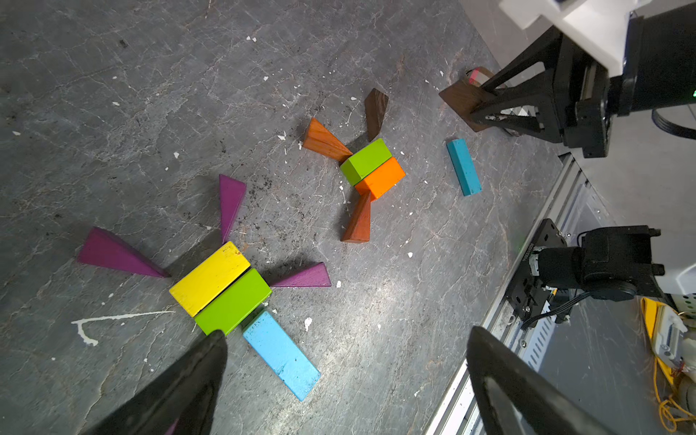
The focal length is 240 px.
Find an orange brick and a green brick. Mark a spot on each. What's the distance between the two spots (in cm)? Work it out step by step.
Orange brick: pixel (388, 174), depth: about 31.4 cm
Green brick: pixel (233, 305), depth: about 21.5 cm
Offset in the image plane: about 19.7 cm
Depth offset = 31.4 - 21.5 = 9.9 cm
Distance = sqrt(offset in the image plane^2 + depth offset^2) = sqrt(19.7^2 + 9.9^2) = 22.0 cm
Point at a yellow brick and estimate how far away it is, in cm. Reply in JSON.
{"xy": [226, 265], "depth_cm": 22.0}
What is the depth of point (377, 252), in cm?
31.8
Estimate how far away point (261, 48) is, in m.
0.311
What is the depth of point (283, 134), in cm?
29.9
